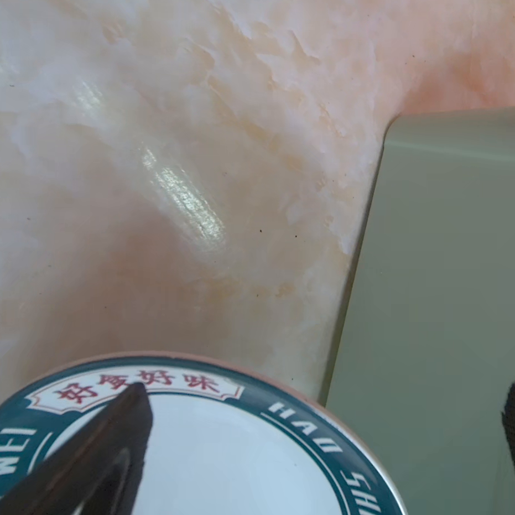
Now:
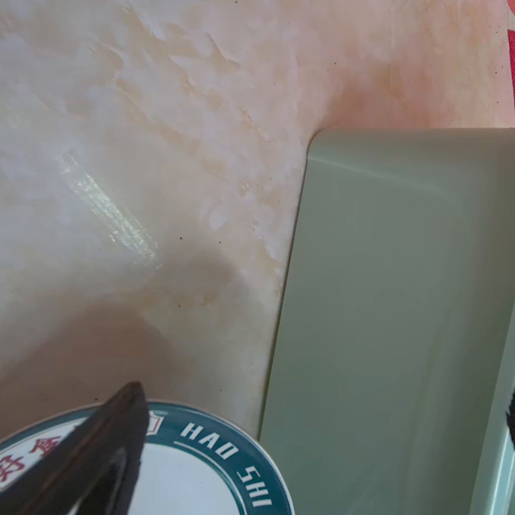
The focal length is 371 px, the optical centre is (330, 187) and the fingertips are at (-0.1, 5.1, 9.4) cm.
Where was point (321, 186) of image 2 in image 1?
[399, 175]
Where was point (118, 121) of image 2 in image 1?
[209, 118]
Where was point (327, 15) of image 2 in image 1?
[407, 6]
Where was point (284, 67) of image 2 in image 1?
[362, 62]
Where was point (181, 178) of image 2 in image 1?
[262, 173]
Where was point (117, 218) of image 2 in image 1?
[206, 209]
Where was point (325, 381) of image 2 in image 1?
[396, 382]
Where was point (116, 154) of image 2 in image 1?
[206, 149]
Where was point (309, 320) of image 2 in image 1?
[380, 318]
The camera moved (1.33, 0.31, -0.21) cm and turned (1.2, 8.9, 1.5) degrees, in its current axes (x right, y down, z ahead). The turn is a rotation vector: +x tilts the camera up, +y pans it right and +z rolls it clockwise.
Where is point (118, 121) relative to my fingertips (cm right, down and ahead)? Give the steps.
In image 1: (209, 118)
Lens distortion: small
Corrected for the turn = (209, 118) rotated by (-1.2, -8.9, -1.5) degrees = (140, 126)
Shift in x = 140 - 118 = 22 px
Pixels from centre = 140 - 330 = -190 px
Depth = (focal length · move right - pixels from centre · move ahead) / shift = (371 · 1.33 - (-190) · (-0.21)) / 22 = (493.43 - 39.9) / 22 = 453.53 / 22 = 20.6 cm
Right of the camera ≈ -11.7 cm
Down from the camera ≈ -3.4 cm
From the fingertips = (right, down, depth) - fingertips = (-11.7, -3.4, 20.6) - (-0.1, 5.1, 9.4) = (-11.6, -8.5, 11.2) cm
Between the fingers? no
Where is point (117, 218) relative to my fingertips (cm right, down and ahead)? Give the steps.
In image 1: (206, 209)
Lens distortion: small
Corrected for the turn = (206, 209) rotated by (-1.2, -8.9, -1.5) degrees = (138, 223)
Shift in x = 138 - 117 = 21 px
Pixels from centre = 138 - 330 = -192 px
Depth = (focal length · move right - pixels from centre · move ahead) / shift = (371 · 1.33 - (-192) · (-0.21)) / 21 = (493.43 - 40.32) / 21 = 453.11 / 21 = 21.6 cm
Right of the camera = (x - centre x) · depth / focal length = (117 - 330) · 21.6 / 371 = -12.4 cm
Down from the camera = (y - centre y) · depth / focal length = (218 - 187) · 21.6 / 371 = 1.8 cm
From the fingertips = (right, down, depth) - fingertips = (-12.4, 1.8, 21.6) - (-0.1, 5.1, 9.4) = (-12.3, -3.3, 12.2) cm
Between the fingers? no
